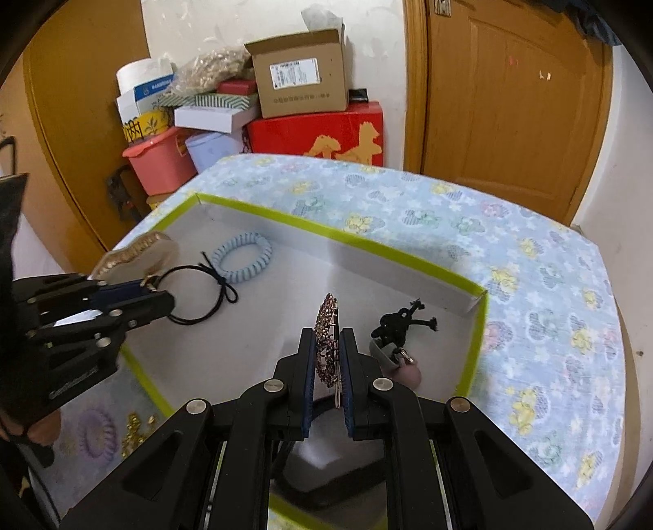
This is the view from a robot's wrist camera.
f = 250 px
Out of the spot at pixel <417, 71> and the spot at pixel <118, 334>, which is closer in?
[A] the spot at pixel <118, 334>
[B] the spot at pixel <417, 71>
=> [A]
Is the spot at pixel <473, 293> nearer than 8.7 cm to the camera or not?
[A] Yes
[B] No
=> [B]
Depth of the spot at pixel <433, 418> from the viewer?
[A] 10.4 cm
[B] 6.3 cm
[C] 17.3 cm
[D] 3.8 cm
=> [B]
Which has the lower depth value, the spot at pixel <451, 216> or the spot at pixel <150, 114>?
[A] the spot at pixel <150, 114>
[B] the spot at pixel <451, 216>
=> [B]
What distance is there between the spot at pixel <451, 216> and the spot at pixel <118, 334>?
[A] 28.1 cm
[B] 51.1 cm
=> [A]
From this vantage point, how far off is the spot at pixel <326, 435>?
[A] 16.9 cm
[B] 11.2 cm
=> [B]
